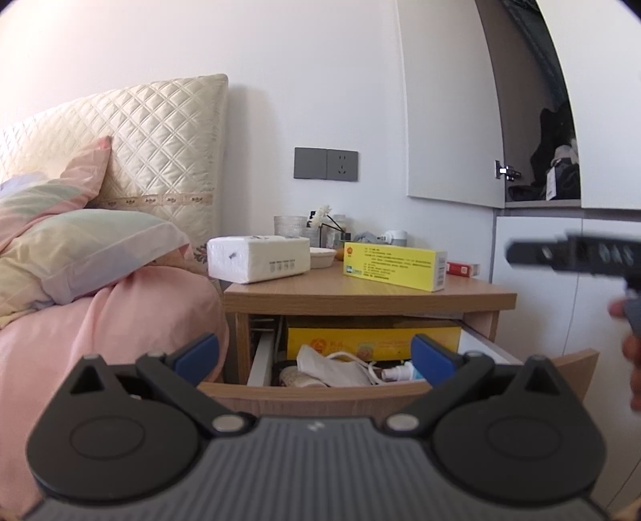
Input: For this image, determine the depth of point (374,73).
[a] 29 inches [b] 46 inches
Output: a
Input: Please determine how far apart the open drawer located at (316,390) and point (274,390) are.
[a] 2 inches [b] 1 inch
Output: b
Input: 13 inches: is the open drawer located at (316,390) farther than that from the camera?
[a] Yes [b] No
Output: b
